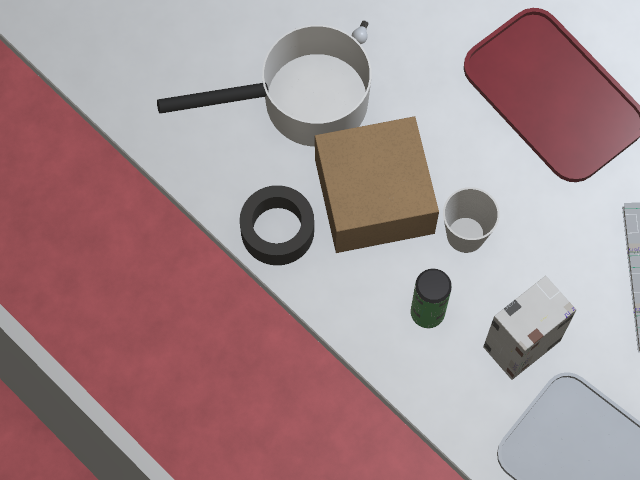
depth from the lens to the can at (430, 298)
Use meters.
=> 2.25 meters.
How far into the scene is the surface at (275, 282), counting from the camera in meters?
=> 2.40 meters.
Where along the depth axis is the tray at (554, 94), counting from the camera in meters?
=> 2.51 meters.
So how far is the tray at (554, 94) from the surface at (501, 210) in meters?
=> 0.22 meters.
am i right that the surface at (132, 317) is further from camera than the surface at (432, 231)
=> Yes.
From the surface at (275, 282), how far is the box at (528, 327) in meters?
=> 0.42 meters.
